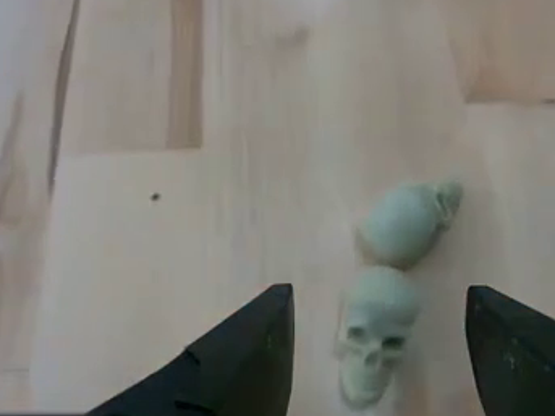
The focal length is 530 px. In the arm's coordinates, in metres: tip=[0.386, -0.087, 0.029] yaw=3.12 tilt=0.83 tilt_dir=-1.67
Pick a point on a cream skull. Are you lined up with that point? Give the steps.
Cream skull: pixel (382, 298)
Where the gripper would land if lowered straight down: (368, 337)
Offset right in the picture ≈ 0.004 m
Offset up in the picture ≈ 0.010 m
Picture right, in the arm's axes = (cos(yaw), sin(yaw)) = (cos(3.12), sin(3.12)) = (-1.000, 0.022)
Picture up, in the arm's axes = (-sin(yaw), cos(yaw)) = (-0.022, -1.000)
Move = offset right · picture right + offset up · picture up = 0.004 · (-1.000, 0.022) + 0.010 · (-0.022, -1.000) = (-0.004, -0.010) m
Goal = tip + move = (0.386, -0.087) + (-0.004, -0.010) = (0.382, -0.097) m
Length of the move = √((-0.004)² + (-0.010)²) = 0.011 m
Lined up (within 0.02 m)? 0.011 < 0.02, so yes
